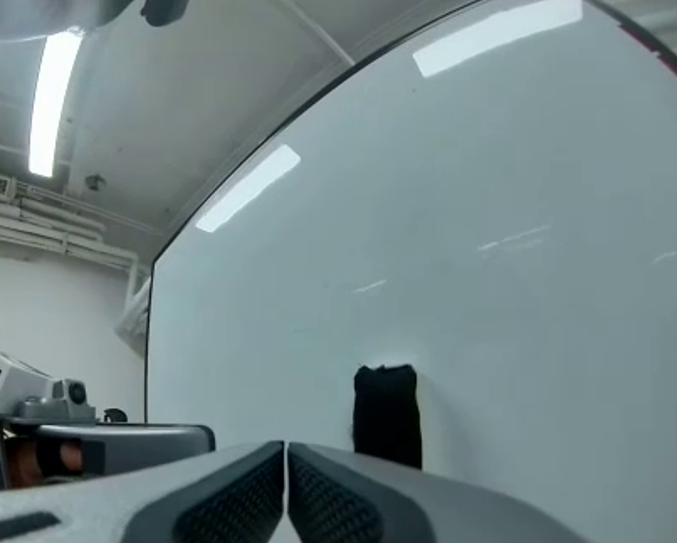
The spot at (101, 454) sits 7 centimeters from the camera.
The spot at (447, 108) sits 32 centimeters from the camera.
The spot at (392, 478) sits 6 centimeters from the camera.
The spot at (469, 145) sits 29 centimeters from the camera.
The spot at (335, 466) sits 7 centimeters from the camera.
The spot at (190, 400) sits 43 centimeters from the camera.
